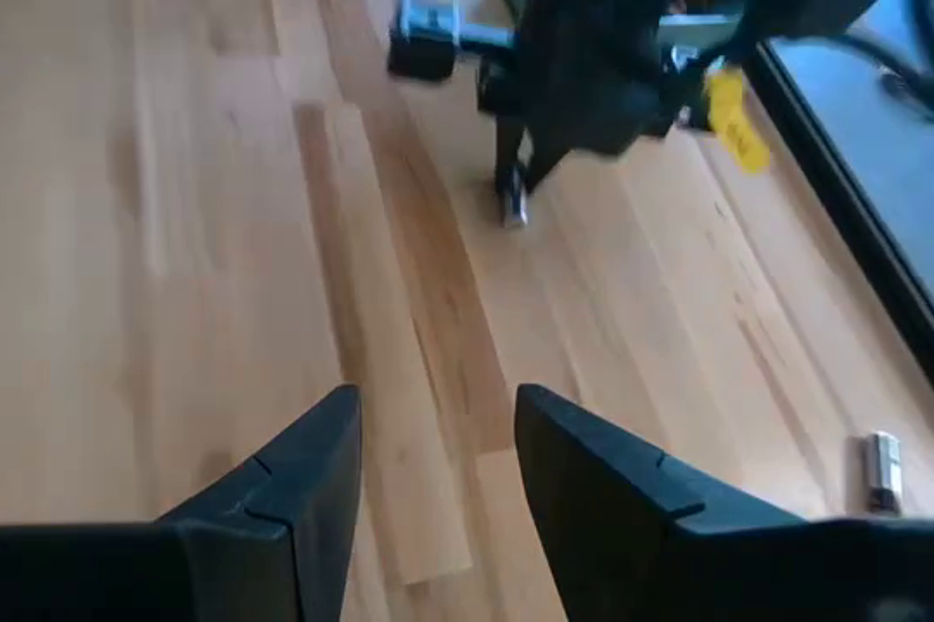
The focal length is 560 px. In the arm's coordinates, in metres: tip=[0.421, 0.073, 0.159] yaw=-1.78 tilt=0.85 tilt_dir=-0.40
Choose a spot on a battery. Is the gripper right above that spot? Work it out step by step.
Battery: at (879, 443)
Where the gripper would land: (336, 512)
Offset right in the picture ≈ 0.334 m
Offset up in the picture ≈ 0.051 m
Picture right, in the arm's axes = (cos(yaw), sin(yaw)) = (cos(-1.78), sin(-1.78)) = (-0.208, -0.978)
Picture up, in the arm's axes = (-sin(yaw), cos(yaw)) = (0.978, -0.208)
Move = offset right × picture right + offset up × picture up = 0.334 × (-0.208, -0.978) + 0.051 × (0.978, -0.208) = (-0.020, -0.337) m
Target = tip + move = (0.421, 0.073) + (-0.020, -0.337) = (0.401, -0.264) m
Distance to move = √((-0.020)² + (-0.337)²) = 0.338 m
Lined up (within 0.02 m)? 0.338 ≥ 0.02, so no
